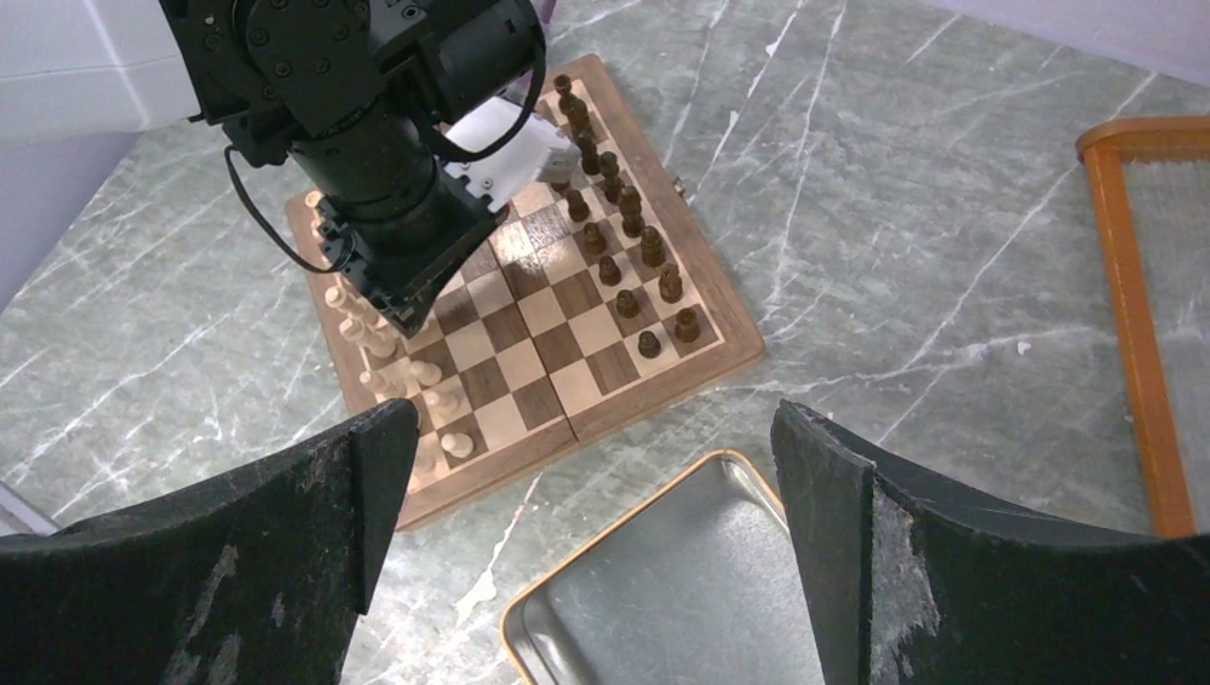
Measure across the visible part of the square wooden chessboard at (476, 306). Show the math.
Actual span: about 28.7 cm
Opposite edges: (339, 378), (683, 200)
Span in the image = sqrt((683 - 339)^2 + (378 - 200)^2) = 387 px
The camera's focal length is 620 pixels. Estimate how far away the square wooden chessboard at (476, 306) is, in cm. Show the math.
Depth = focal length * actual span / span in the image = 620 * 28.7 / 387 = 46.0 cm
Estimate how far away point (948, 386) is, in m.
0.42
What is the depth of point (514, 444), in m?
0.42
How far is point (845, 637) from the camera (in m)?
0.10
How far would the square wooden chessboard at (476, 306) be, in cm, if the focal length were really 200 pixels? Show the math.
Depth = focal length * actual span / span in the image = 200 * 28.7 / 387 = 14.8 cm
